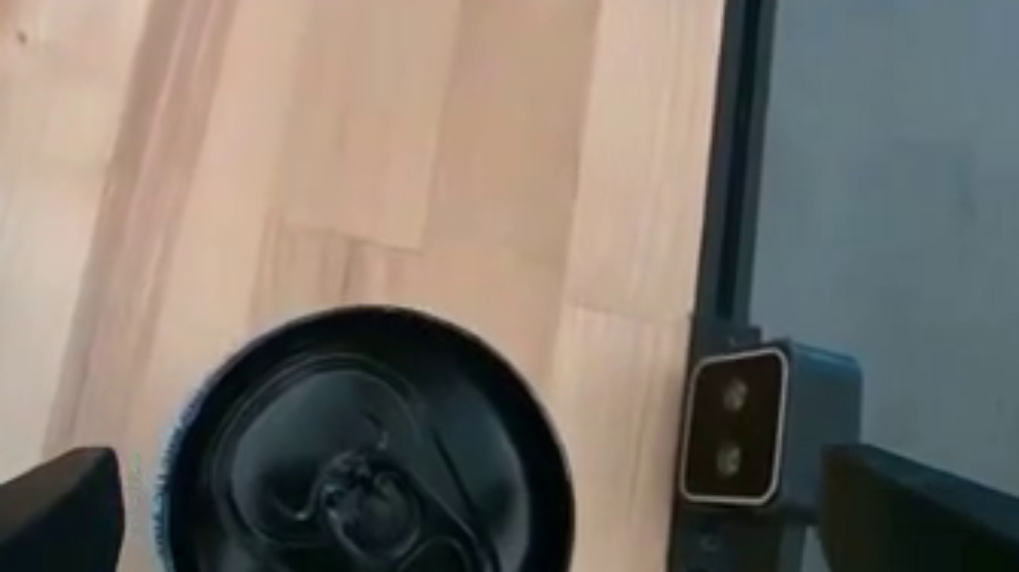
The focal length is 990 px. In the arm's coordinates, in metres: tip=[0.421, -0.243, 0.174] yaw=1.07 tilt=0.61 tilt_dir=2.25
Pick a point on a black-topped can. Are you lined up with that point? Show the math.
Black-topped can: at (366, 482)
Spot straight below the gripper: (427, 498)
Gap right in the image ≈ -0.009 m
Gap up in the image ≈ 0.002 m
Image right, in the arm's axes = (cos(yaw), sin(yaw)) = (cos(1.07), sin(1.07)) = (0.480, 0.877)
Image up, in the arm's axes = (-sin(yaw), cos(yaw)) = (-0.877, 0.480)
Move = gap right × image right + gap up × image up = -0.009 × (0.480, 0.877) + 0.002 × (-0.877, 0.480) = (-0.006, -0.007) m
Target = tip + move = (0.421, -0.243) + (-0.006, -0.007) = (0.415, -0.250) m
Length of the move = √((-0.006)² + (-0.007)²) = 0.009 m
Lined up (within 0.02 m)? 0.009 < 0.02, so yes
